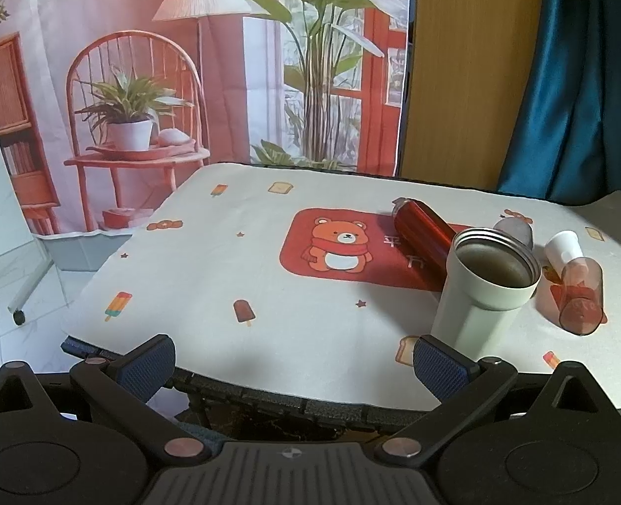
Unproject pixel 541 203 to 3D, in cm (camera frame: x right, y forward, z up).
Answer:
(46.1, 63.0, 9.6)

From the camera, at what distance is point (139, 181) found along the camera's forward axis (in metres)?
0.884

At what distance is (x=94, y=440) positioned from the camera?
5.4cm

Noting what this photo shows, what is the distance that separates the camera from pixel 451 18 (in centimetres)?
59.1

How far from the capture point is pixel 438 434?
6.3 centimetres

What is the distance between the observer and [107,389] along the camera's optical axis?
0.074 meters

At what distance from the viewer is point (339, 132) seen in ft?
2.715

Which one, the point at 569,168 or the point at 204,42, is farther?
the point at 204,42

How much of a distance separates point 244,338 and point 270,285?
0.084 metres

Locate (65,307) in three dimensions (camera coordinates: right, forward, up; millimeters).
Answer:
(-778, 982, -178)

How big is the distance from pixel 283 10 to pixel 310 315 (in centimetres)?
62.8

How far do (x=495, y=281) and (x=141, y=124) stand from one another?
82.3 cm

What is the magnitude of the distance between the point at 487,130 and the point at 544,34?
24.1 centimetres

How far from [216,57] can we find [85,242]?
0.700 meters

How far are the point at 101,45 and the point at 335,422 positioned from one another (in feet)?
2.874

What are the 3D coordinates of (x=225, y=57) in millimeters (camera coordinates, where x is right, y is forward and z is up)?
(-181, 713, 425)

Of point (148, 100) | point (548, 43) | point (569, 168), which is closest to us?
point (548, 43)

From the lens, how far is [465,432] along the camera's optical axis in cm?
6.4

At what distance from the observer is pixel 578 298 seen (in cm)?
34.9

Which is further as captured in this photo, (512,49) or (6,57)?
(6,57)

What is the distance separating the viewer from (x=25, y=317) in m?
0.921

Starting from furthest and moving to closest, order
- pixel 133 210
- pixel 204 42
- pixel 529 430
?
pixel 133 210 → pixel 204 42 → pixel 529 430

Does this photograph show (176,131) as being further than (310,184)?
Yes
